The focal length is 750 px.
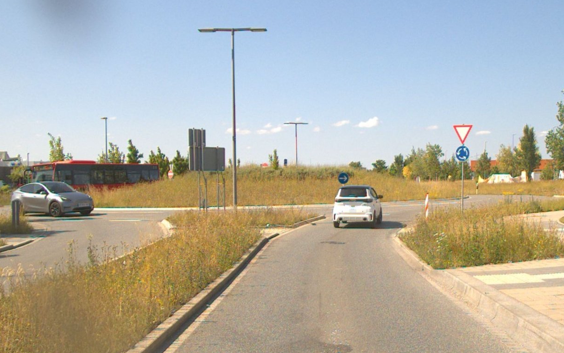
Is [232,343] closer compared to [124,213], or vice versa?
[232,343]

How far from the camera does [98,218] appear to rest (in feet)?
113

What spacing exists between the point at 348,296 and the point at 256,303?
59.4 inches

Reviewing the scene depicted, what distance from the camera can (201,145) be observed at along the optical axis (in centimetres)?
2945

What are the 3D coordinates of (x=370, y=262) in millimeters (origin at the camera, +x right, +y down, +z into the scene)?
(1972, 1836, 16624)

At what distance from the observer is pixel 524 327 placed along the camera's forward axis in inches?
319

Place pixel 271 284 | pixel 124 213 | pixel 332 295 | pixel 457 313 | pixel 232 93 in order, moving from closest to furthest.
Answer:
pixel 457 313, pixel 332 295, pixel 271 284, pixel 232 93, pixel 124 213

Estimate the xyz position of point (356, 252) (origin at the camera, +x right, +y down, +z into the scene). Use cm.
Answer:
(190, 186, 1908)

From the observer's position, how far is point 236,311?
9851 millimetres

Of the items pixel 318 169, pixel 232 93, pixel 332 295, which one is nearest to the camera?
pixel 332 295

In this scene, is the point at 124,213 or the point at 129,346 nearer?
the point at 129,346

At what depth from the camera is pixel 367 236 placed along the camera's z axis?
23.3 metres

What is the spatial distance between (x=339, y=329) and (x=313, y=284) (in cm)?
419

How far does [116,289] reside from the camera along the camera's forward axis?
30.5 feet

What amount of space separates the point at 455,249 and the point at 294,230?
38.7 feet

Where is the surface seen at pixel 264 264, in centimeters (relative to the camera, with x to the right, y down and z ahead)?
(-37, 178, 1604)

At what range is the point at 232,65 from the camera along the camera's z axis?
2860 cm

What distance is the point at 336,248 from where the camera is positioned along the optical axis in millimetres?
19610

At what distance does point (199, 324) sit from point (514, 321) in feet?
12.2

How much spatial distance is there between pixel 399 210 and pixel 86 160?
32186 millimetres

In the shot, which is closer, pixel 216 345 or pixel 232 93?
pixel 216 345

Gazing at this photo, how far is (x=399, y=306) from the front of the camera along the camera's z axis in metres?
10.2

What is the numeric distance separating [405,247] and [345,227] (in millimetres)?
7929
